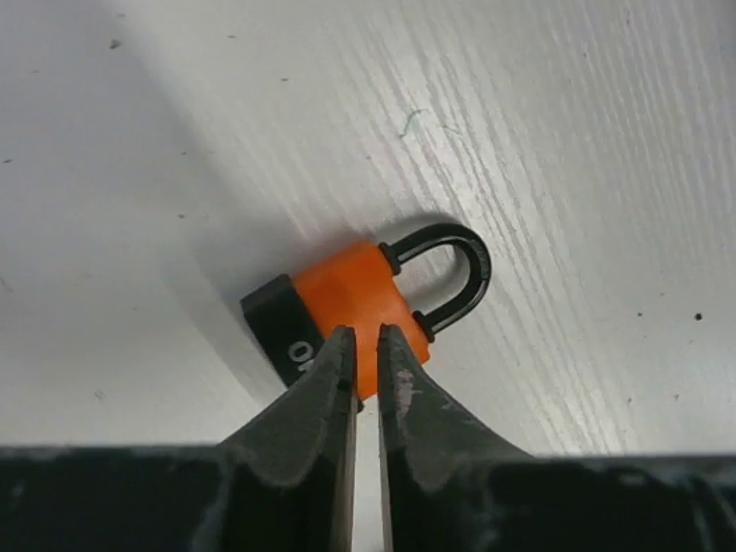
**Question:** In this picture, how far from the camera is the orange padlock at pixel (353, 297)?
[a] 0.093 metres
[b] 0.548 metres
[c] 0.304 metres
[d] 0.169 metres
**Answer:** d

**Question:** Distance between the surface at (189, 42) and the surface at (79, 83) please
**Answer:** 0.030 metres

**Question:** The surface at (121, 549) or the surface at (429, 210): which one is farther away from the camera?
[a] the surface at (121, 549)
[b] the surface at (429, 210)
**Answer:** b

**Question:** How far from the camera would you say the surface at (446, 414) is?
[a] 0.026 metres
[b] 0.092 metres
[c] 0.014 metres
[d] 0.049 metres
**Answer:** b

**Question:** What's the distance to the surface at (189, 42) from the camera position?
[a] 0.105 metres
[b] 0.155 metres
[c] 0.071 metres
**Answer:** b

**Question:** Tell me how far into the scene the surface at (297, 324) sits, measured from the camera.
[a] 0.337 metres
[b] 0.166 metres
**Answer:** b

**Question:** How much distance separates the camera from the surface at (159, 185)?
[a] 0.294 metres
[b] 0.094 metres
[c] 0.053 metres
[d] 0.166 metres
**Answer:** d

